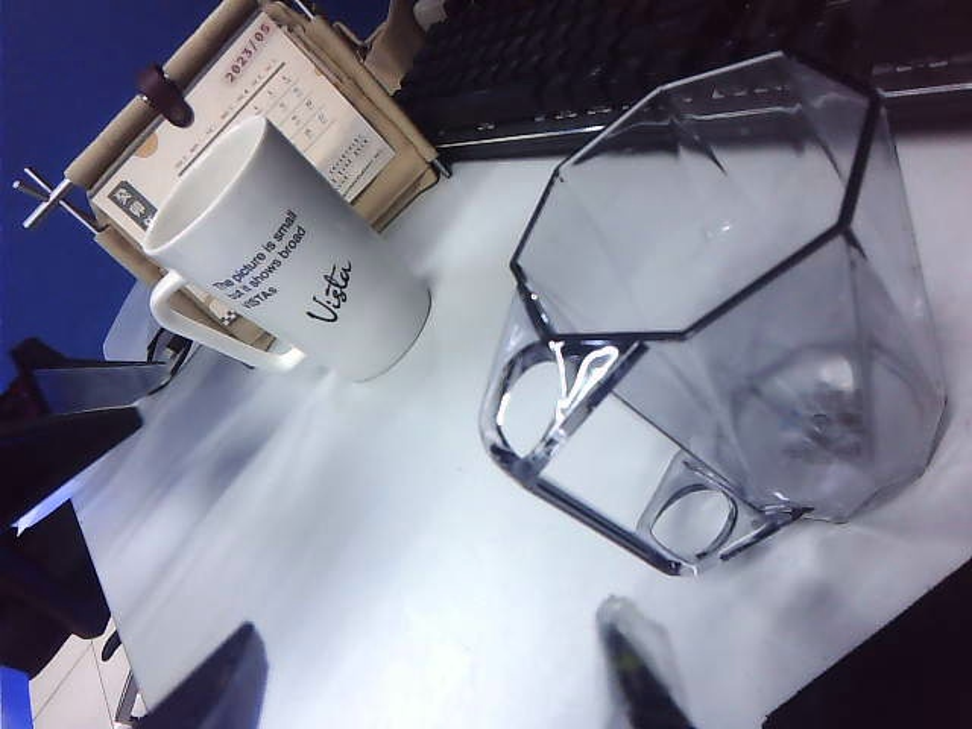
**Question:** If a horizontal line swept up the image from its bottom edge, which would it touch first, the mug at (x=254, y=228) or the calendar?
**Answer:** The mug.

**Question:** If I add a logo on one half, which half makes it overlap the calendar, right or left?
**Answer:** Left.

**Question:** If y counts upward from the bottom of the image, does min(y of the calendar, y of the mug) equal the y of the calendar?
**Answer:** No.

